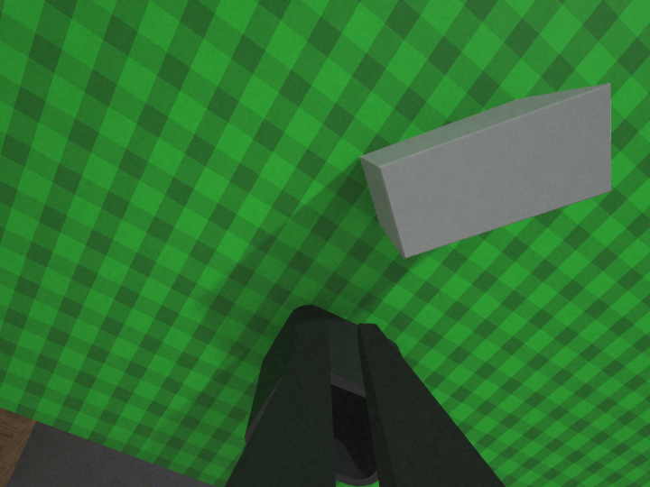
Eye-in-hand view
Which of the box located at 492,169 and the point at 637,141 is at the front, depth-wise? The box located at 492,169 is in front.
which is nearer, the point at 569,375 or the point at 22,110 The point at 22,110 is nearer the lens.
How far does the camera sit from the point at 358,133 in centimetres? It's about 17.0 centimeters away.
distance camera the point at 326,125
(Unit: centimetres) Approximately 16.8 centimeters.
The point at 187,335 is it farther from camera than the point at 282,351? True or false? True.
The point at 22,110 and the box located at 492,169: distance in centimetres? Just about 24.1 centimeters.
how far apart the point at 326,125 and the point at 358,133
(Unit: centimetres) It's about 1.9 centimeters.
